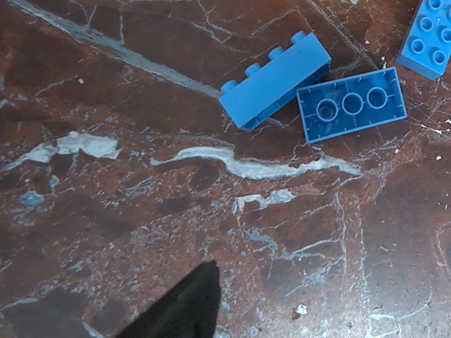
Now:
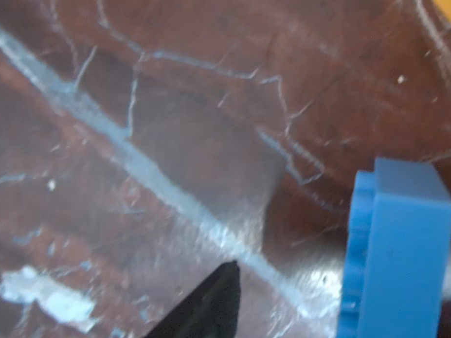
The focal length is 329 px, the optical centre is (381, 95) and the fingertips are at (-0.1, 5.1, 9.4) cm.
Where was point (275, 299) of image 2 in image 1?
[221, 106]
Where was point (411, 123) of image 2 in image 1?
[268, 1]
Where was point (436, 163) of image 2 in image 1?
[286, 16]
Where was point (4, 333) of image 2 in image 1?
[62, 176]
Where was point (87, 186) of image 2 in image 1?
[102, 76]
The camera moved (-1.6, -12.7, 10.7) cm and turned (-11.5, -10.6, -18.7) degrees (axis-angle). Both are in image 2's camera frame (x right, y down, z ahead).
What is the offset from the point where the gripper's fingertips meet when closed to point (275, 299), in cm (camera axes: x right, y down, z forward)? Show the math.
Same point in image 1: (221, 106)
Lens distortion: small
With the camera's turn undone = (221, 106) rotated by (11.5, 10.6, 18.7) degrees = (302, 1)
Parallax in y = 1 − 299 = -298 px
Pixels from centre = 1 − 95 = -94 px
Depth = (focal length × move down − pixels from centre × move ahead) ÷ parallax = (329 × (-12.7) − (-94) × 10.7) ÷ (-298) = (-4178.3 − (-1005.8)) ÷ (-298) = -3172.5 ÷ (-298) = 10.6 cm
Right of the camera ≈ -3.4 cm
Down from the camera ≈ 6.2 cm
From the fingertips = (right, down, depth) − fingertips = (-3.4, 6.2, 10.6) − (-0.1, 5.1, 9.4) = (-3.3, 1.1, 1.2) cm
Is that point where the fingertips would close? maybe
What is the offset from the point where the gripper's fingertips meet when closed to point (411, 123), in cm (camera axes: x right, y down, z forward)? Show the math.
Same point in image 1: (268, 1)
Lens distortion: small
With the camera's turn undone = (268, 1) rotated by (11.5, 10.6, 18.7) degrees = (373, -94)
Parallax in y = -94 − 123 = -217 px
Pixels from centre = -94 − 95 = -189 px
Depth = (focal length × move down − pixels from centre × move ahead) ÷ parallax = (329 × (-12.7) − (-189) × 10.7) ÷ (-217) = (-4178.3 − (-2022.3)) ÷ (-217) = -2156 ÷ (-217) = 9.9 cm
Right of the camera = (x − centre x) × depth ÷ focal length = (411 − 381) × 9.9 ÷ 329 = 0.9 cm
Down from the camera = (y − centre y) × depth ÷ focal length = (123 − 95) × 9.9 ÷ 329 = 0.8 cm
From the fingertips = (right, down, depth) − fingertips = (0.9, 0.8, 9.9) − (-0.1, 5.1, 9.4) = (1.0, -4.3, 0.5) cm
Is that point where the fingertips would close? no
